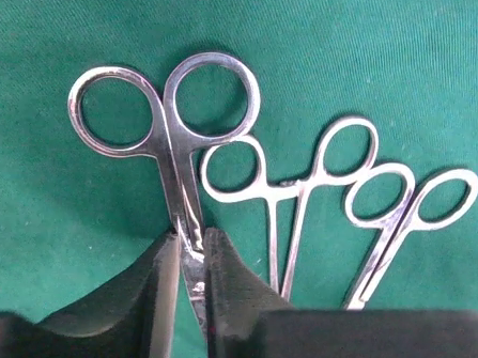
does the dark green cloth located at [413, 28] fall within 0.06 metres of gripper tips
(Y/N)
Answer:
N
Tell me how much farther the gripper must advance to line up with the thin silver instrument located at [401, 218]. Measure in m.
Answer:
0.010 metres ahead.
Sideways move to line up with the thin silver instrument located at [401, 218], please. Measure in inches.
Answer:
It's 3.1 inches to the right.
